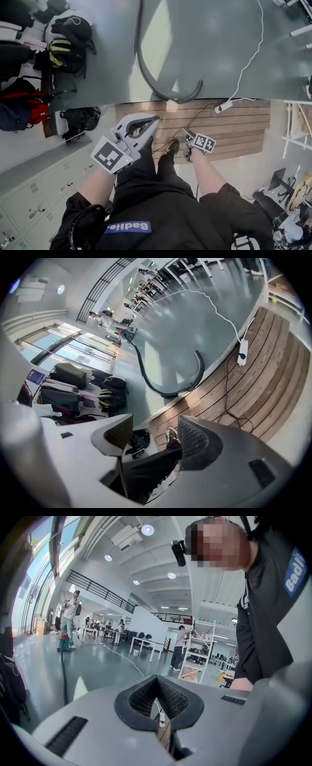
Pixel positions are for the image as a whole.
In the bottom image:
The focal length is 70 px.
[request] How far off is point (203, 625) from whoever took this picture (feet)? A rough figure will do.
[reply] 6 feet
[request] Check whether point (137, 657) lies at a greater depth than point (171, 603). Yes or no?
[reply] no
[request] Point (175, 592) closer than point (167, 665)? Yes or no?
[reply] no
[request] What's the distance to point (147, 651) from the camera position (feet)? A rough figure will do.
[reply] 15 feet
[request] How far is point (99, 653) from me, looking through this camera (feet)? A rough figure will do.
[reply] 6 feet
